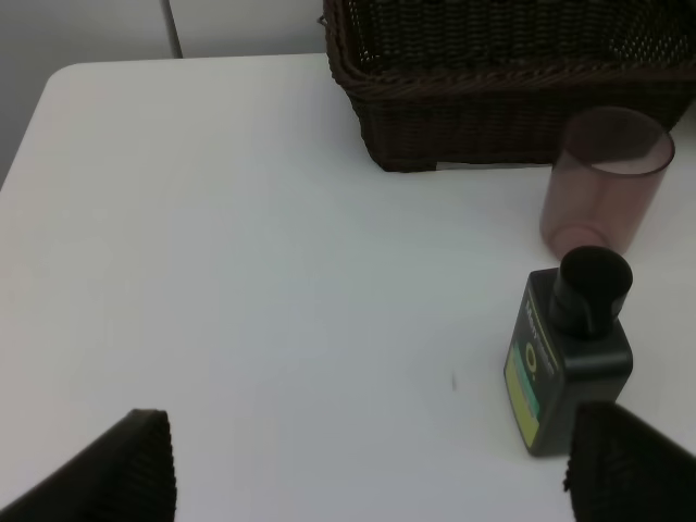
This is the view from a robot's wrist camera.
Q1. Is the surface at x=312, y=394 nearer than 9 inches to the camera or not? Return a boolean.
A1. False

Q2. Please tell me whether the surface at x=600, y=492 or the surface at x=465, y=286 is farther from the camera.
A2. The surface at x=465, y=286.

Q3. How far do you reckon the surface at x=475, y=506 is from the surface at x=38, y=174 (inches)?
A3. Approximately 16.9 inches.

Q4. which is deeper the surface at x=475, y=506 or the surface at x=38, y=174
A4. The surface at x=38, y=174.

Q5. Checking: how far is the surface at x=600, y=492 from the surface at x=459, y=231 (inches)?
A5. Approximately 16.0 inches.

